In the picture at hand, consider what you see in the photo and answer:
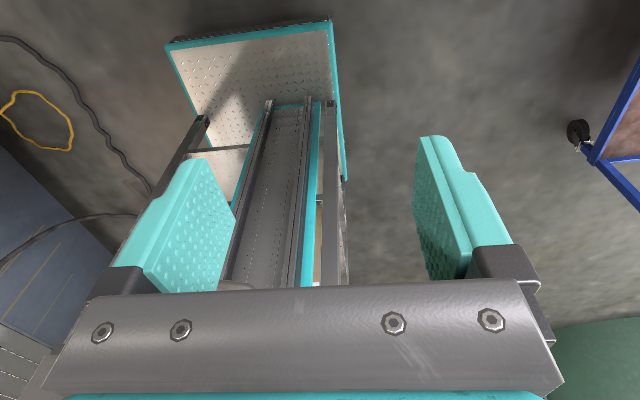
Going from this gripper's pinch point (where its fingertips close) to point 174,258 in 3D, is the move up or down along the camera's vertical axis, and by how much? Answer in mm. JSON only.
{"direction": "down", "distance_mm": 25}

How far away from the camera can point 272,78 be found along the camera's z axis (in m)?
1.082

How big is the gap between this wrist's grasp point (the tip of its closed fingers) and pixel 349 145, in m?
1.337

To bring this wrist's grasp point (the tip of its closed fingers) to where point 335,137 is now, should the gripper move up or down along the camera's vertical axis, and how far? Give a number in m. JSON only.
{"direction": "up", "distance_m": 0.185}

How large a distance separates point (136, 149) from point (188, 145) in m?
0.624

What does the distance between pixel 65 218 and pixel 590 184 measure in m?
2.690

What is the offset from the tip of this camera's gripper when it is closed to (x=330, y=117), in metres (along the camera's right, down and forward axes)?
(0.037, -0.269, 0.916)

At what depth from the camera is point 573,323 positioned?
266.3 centimetres

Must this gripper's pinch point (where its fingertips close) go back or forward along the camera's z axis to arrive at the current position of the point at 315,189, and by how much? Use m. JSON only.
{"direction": "forward", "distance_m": 0.666}

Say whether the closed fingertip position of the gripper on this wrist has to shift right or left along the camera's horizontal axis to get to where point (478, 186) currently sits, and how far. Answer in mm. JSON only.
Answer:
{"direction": "right", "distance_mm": 48}

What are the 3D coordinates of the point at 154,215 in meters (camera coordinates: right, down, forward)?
(-0.053, 0.005, 0.101)

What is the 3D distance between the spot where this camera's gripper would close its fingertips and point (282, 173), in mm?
745

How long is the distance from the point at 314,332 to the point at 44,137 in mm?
1914

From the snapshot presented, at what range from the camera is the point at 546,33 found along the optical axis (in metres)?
1.087

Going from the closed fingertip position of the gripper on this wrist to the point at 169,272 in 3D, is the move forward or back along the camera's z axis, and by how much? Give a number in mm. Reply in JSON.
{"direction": "back", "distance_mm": 39}

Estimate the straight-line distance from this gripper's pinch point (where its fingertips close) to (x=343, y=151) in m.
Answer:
1.185

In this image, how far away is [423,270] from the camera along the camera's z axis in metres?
2.151

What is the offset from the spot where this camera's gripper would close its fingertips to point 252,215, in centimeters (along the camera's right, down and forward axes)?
(-16.3, 4.5, 63.4)

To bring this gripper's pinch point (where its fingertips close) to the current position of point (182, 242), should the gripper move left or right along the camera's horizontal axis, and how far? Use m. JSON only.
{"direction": "left", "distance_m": 0.043}

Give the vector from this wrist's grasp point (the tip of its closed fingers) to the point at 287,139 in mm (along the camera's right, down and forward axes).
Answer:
(-100, -183, 853)
